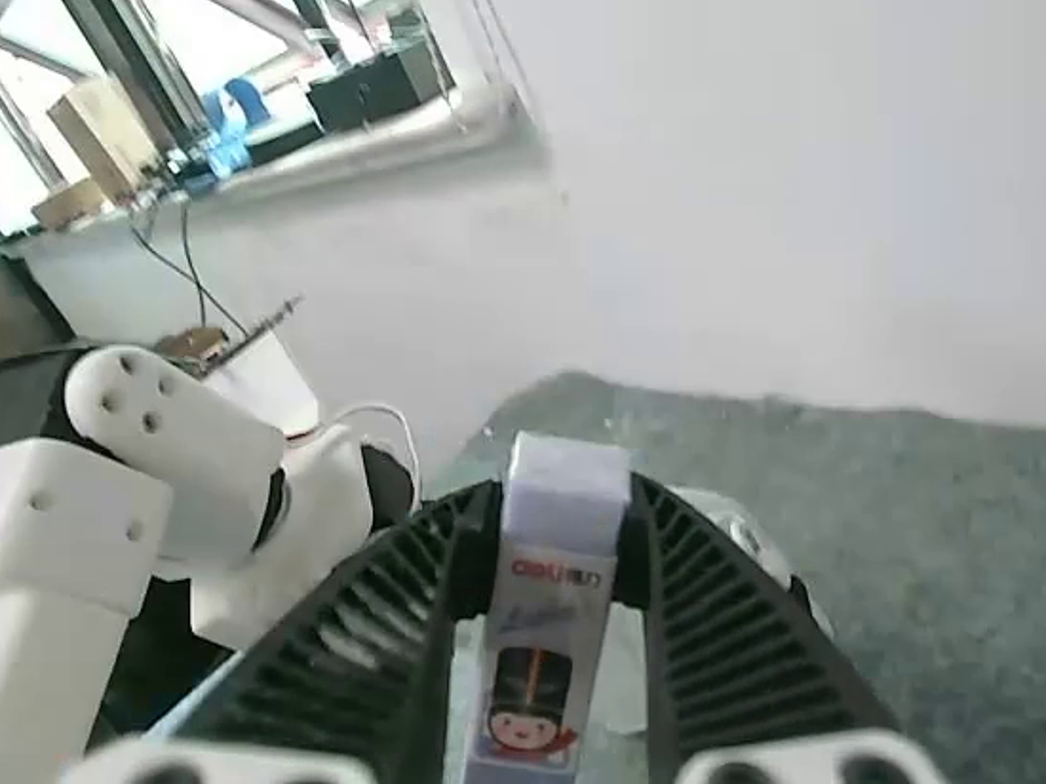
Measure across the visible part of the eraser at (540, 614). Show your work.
Actual size ≈ 1.7 cm
Edges: (489, 607), (606, 624)
Size in pixels = √((606 − 489)² + (624 − 607)²) = 118 px
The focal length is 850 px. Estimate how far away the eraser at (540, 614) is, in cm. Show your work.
Distance = focal length × actual size / size in pixels = 850 × 1.7 / 118 = 12.2 cm
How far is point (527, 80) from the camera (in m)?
0.582
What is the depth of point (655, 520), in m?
0.114
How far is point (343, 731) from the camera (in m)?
0.080
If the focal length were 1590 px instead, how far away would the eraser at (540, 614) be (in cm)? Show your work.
Distance = focal length × actual size / size in pixels = 1590 × 1.7 / 118 = 22.9 cm
